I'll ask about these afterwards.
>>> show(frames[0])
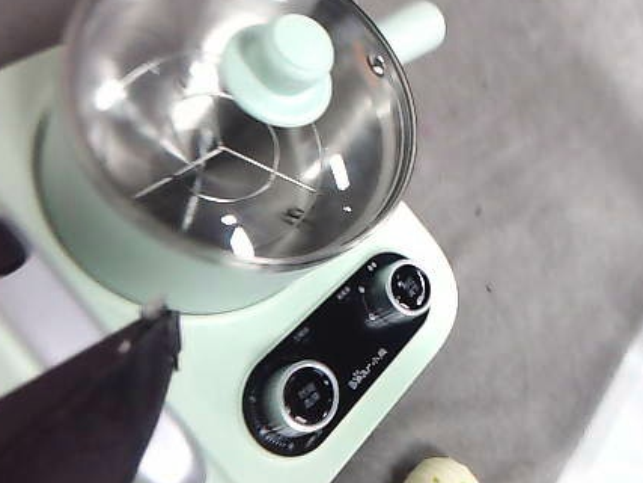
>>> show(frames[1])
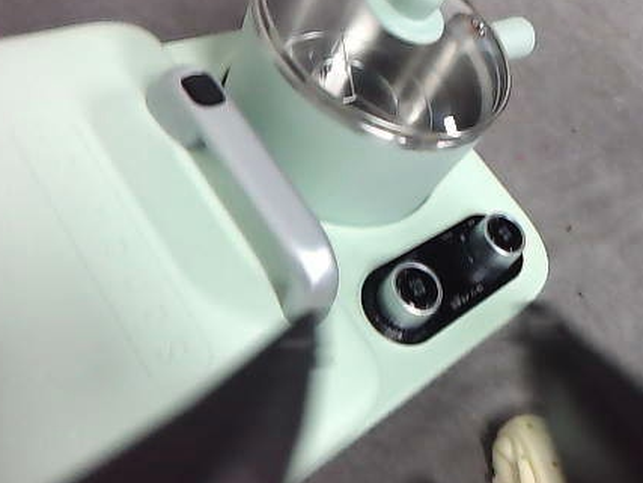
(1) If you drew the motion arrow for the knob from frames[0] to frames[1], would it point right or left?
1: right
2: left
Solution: 1
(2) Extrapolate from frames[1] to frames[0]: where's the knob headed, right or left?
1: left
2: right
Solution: 1
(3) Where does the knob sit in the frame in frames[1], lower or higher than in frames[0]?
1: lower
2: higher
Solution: 2
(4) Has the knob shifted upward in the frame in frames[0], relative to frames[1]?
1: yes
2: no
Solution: 2
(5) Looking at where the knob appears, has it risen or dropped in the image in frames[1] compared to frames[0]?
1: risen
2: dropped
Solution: 1
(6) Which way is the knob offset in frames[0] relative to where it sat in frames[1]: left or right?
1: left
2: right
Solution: 1
